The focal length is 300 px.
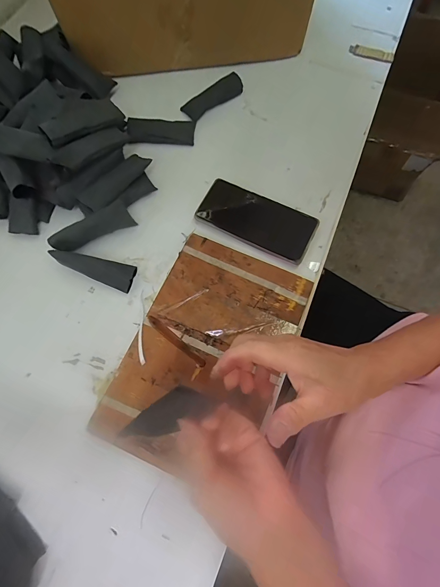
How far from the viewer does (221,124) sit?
0.489 m

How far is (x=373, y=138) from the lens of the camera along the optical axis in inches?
41.59

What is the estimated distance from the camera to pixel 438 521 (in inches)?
7.70

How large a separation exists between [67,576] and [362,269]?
1.223 meters

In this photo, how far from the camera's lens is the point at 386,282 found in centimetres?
119.1

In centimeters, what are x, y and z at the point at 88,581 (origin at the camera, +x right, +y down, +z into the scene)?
(-13.3, 29.1, 30.7)

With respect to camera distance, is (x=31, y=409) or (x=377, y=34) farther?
(x=377, y=34)

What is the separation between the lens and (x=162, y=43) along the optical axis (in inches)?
18.89

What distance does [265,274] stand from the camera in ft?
1.309

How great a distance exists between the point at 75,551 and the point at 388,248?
4.437 ft

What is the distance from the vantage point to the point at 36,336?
388 millimetres

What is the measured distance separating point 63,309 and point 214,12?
2.104 ft

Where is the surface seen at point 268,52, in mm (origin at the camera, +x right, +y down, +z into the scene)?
(98, -484, 613)

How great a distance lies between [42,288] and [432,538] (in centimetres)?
46.0

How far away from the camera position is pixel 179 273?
40.0 cm

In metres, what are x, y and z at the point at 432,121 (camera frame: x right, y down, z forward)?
(0.672, -0.543, 0.960)

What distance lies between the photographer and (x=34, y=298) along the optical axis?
0.405 meters

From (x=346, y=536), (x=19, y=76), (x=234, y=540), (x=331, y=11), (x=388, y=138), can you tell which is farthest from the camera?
(x=388, y=138)

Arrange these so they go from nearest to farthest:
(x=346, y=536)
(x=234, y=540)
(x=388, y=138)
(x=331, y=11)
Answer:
(x=234, y=540), (x=346, y=536), (x=331, y=11), (x=388, y=138)

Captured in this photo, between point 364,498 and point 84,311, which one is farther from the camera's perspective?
point 84,311

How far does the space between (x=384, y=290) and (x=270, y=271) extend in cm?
97.3

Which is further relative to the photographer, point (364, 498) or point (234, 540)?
point (364, 498)

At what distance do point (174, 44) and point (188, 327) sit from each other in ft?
1.497
